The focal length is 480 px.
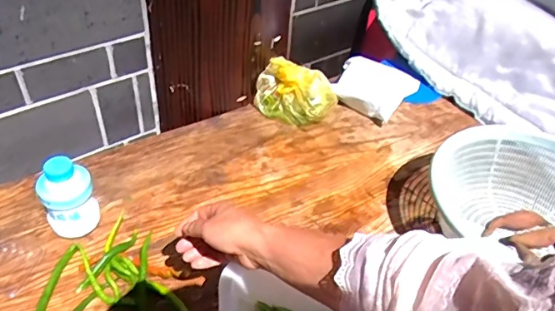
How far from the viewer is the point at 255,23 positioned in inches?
36.69

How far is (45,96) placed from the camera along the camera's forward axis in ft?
2.803

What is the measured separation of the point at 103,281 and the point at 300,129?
0.496 meters

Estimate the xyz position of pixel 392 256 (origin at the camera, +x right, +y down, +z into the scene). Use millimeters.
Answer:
(95, 84, 399)

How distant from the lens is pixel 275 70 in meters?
1.012

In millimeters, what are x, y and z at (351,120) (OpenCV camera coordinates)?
(163, -78, 1064)

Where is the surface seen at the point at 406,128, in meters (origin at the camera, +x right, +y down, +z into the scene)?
(0.290, -0.061, 1.085)

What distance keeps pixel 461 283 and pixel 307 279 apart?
0.161 meters

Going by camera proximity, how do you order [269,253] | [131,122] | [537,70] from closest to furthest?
1. [269,253]
2. [131,122]
3. [537,70]

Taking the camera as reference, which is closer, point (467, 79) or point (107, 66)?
point (107, 66)

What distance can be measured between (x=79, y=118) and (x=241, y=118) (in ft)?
1.038

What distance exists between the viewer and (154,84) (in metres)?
0.977

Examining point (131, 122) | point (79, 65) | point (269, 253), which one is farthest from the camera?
point (131, 122)

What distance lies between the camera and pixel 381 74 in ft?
3.716

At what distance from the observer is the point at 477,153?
3.014ft

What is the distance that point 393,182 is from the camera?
36.81 inches

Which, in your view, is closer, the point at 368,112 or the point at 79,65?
the point at 79,65

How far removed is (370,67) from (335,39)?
0.204 metres

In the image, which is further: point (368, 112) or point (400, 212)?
point (368, 112)

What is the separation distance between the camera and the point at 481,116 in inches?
44.26

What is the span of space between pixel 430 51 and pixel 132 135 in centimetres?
74.9

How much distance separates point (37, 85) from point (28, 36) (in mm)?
96

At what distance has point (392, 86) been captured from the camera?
114.2 centimetres
